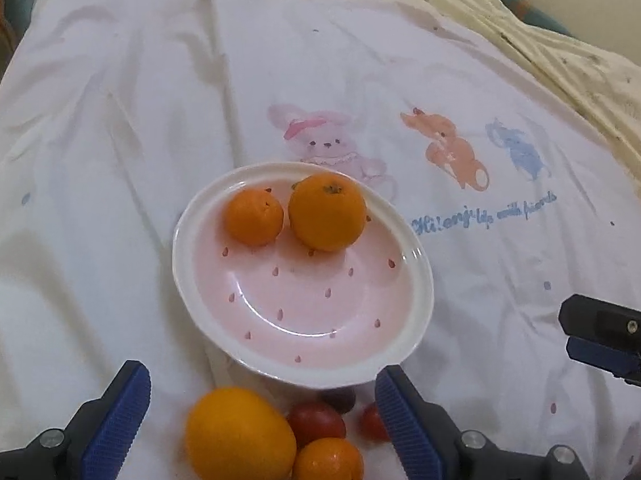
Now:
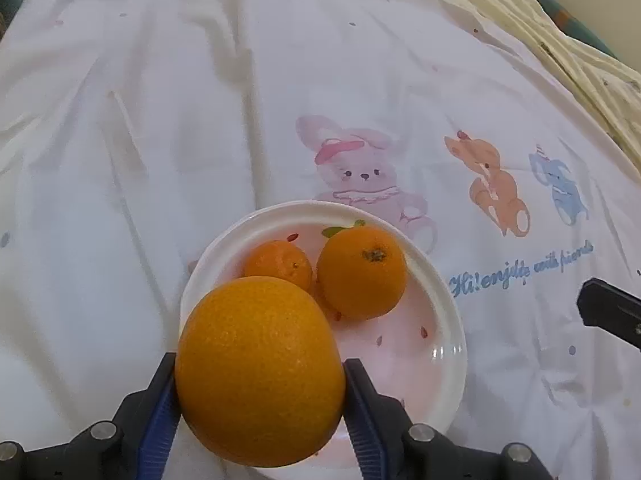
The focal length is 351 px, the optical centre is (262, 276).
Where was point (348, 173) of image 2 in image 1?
[312, 143]
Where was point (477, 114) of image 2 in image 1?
[433, 94]
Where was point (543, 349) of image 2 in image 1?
[516, 285]
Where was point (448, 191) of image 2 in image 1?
[405, 154]
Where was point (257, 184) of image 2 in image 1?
[235, 155]
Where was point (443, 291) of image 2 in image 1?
[404, 227]
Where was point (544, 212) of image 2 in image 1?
[503, 170]
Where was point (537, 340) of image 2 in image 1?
[508, 276]
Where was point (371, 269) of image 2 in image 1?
[331, 201]
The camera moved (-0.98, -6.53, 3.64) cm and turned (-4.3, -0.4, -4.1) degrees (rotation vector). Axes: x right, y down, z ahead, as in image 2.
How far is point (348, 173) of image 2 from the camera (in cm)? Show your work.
In image 1: (312, 143)
Lens distortion: too large to triangulate
Estimated depth ≈ 28.5 cm
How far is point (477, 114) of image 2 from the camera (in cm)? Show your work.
In image 1: (433, 94)
Lens distortion: too large to triangulate
Estimated depth ≈ 36.0 cm
